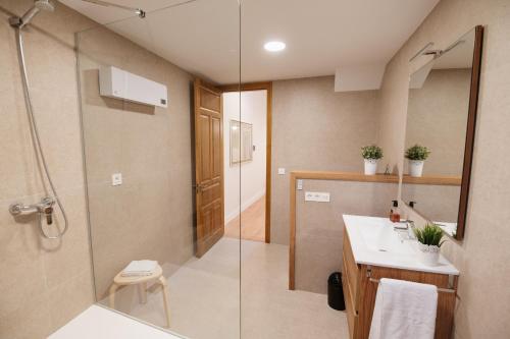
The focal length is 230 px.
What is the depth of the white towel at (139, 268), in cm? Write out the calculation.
Endpoints: (124, 268), (158, 266)
True size ≈ 28.5 cm
Size in pixels = √((158 - 124)² + (268 - 266)²) = 34 px
Distance from the camera = focal length · true size / size in pixels = 230 · 28.5 / 34 = 192.8 cm
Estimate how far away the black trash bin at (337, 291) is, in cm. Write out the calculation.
Endpoints: (333, 272), (338, 310)
True size ≈ 36.0 cm
Size in pixels = √((338 - 333)² + (310 - 272)²) = 38 px
Distance from the camera = focal length · true size / size in pixels = 230 · 36.0 / 38 = 217.9 cm
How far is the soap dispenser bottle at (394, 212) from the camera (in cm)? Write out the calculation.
Endpoints: (393, 200), (395, 222)
True size ≈ 18.5 cm
Size in pixels = √((395 - 393)² + (222 - 200)²) = 22 px
Distance from the camera = focal length · true size / size in pixels = 230 · 18.5 / 22 = 193.4 cm
